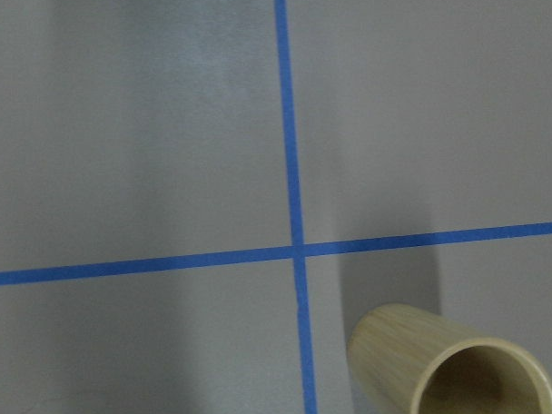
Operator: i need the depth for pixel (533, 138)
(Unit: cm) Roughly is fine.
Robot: Approx. 36 centimeters
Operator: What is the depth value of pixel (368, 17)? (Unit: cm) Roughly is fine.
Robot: Approx. 36 centimeters
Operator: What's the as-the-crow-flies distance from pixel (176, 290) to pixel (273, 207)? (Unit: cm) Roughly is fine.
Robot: Approx. 10 centimeters
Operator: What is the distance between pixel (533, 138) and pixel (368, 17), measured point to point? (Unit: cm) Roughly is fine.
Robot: Approx. 18 centimeters
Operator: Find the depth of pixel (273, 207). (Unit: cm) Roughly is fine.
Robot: Approx. 34 centimeters
